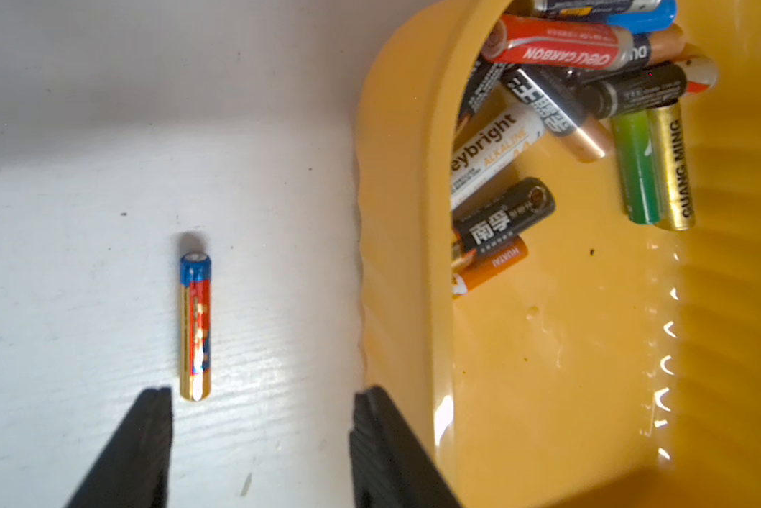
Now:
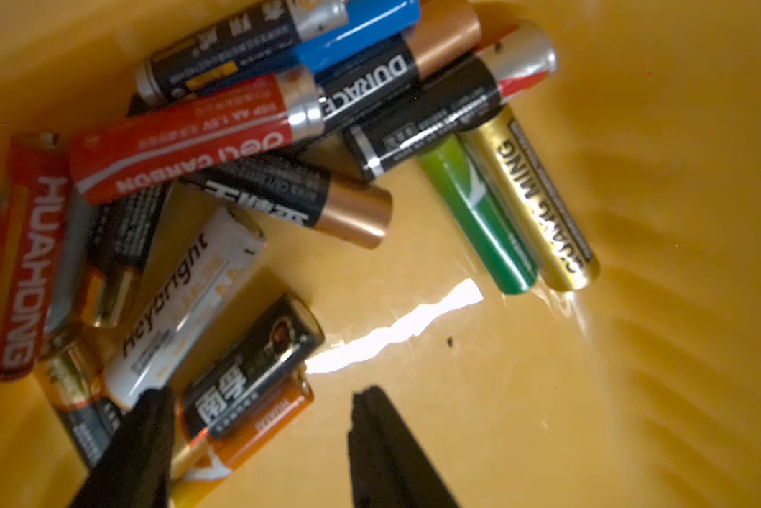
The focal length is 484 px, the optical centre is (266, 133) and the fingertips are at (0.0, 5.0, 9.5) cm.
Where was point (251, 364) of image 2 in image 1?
[514, 212]
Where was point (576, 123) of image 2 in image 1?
[700, 128]
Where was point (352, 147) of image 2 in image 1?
[603, 92]
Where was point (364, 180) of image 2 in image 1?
[599, 117]
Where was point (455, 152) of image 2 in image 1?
[643, 119]
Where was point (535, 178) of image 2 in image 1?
[682, 150]
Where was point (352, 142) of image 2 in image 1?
[604, 89]
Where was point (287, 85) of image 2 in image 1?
[618, 33]
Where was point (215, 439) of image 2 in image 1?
[472, 260]
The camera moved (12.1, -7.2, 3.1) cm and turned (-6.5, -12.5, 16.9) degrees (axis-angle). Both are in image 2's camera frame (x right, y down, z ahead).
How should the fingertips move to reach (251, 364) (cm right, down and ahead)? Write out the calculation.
In image 1: (514, 212)
Lens distortion: small
Corrected for the turn = (514, 212) rotated by (6.5, 12.5, -16.9) degrees = (671, 61)
Parallax in x = 671 − 251 = 420 px
Pixels from centre = 671 − 266 = 405 px
Depth = (focal length × move right − pixels from centre × move ahead) ÷ parallax = (484 × 12.1 − 405 × 3.1) ÷ 420 = (5856.4 − 1255.5) ÷ 420 = 4600.9 ÷ 420 = 11.0 cm
Right of the camera ≈ -0.3 cm
Down from the camera ≈ 4.9 cm
Offset = (right, down, depth) − fingertips = (-0.3, 4.9, 11.0) − (0.0, 5.0, 9.5) = (-0.3, -0.1, 1.5) cm
Is that point where the fingertips would close? maybe
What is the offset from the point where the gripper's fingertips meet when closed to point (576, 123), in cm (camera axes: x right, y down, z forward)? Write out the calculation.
In image 1: (700, 128)
Lens distortion: small
Corrected for the turn = (700, 128) rotated by (6.5, 12.5, -16.9) degrees = (919, -120)
Parallax in x = 919 − 576 = 343 px
Pixels from centre = 919 − 266 = 653 px
Depth = (focal length × move right − pixels from centre × move ahead) ÷ parallax = (484 × 12.1 − 653 × 3.1) ÷ 343 = (5856.4 − 2024.3) ÷ 343 = 3832.1 ÷ 343 = 11.2 cm
Right of the camera = (x − centre x) × depth ÷ focal length = (576 − 266) × 11.2 ÷ 484 = 7.2 cm
Down from the camera = (y − centre y) × depth ÷ focal length = (123 − 133) × 11.2 ÷ 484 = -0.2 cm
Offset = (right, down, depth) − fingertips = (7.2, -0.2, 11.2) − (0.0, 5.0, 9.5) = (7.2, -5.2, 1.7) cm
Is that point where the fingertips would close? no
